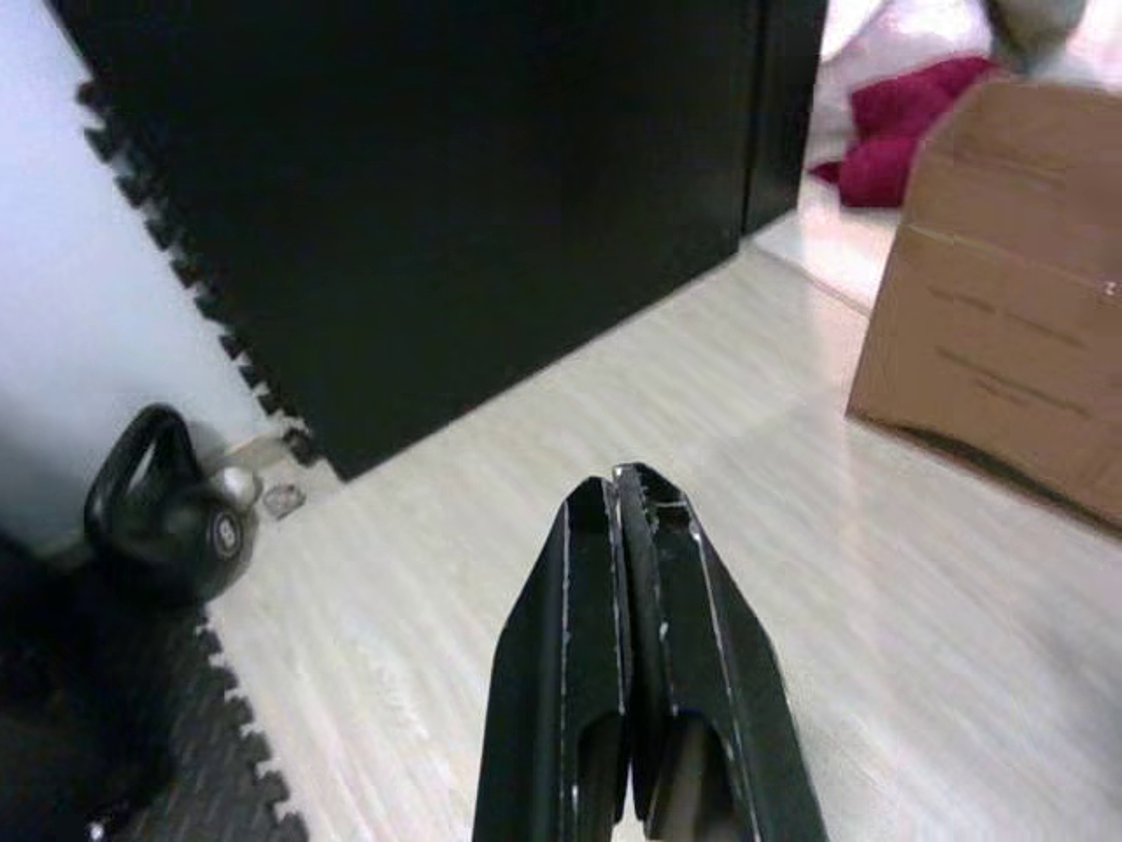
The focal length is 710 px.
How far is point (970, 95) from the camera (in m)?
0.816
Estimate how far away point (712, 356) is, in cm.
111.8
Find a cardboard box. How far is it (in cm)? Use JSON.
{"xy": [987, 325], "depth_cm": 74.8}
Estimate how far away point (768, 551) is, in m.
0.899
